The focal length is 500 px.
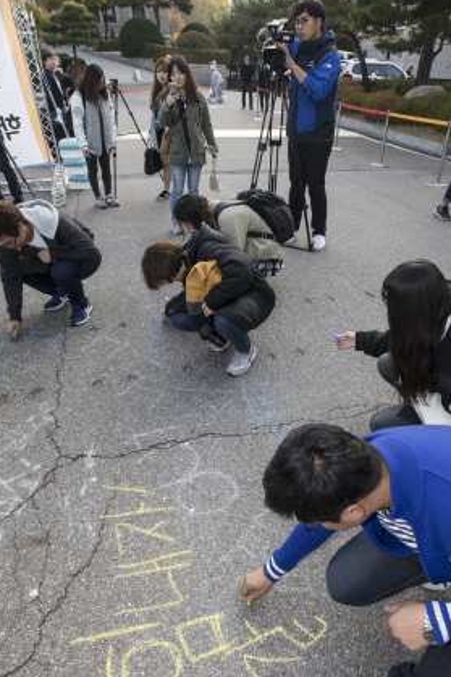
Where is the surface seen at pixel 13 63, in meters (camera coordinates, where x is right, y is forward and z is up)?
(-2.69, 7.01, 3.47)

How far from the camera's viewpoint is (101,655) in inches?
66.0

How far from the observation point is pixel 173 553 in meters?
2.04

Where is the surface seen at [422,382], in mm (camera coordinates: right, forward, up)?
(787, 1926, -178)

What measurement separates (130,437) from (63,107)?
9.00 meters

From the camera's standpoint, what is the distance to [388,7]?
43.2ft

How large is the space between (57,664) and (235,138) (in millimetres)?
12108

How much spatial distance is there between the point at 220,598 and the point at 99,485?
0.88 meters

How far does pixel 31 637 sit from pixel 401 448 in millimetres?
1510

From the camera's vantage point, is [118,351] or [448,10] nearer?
[118,351]

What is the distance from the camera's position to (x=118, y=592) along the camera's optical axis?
189 centimetres

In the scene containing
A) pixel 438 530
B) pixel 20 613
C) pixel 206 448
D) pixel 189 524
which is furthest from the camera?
pixel 206 448

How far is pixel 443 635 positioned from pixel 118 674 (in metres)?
1.10

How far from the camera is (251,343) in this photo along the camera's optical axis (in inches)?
135

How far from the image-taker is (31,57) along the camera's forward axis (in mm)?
7468

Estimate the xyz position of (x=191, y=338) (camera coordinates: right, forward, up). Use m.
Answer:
(-0.24, 3.70, -0.02)

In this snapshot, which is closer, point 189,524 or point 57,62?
point 189,524

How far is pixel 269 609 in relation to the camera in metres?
1.81

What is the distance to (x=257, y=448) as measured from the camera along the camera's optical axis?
8.60 feet

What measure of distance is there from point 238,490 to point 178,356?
1341mm

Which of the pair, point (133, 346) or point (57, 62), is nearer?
point (133, 346)

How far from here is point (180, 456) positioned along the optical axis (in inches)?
102

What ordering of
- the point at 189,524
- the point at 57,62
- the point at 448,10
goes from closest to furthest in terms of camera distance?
1. the point at 189,524
2. the point at 57,62
3. the point at 448,10
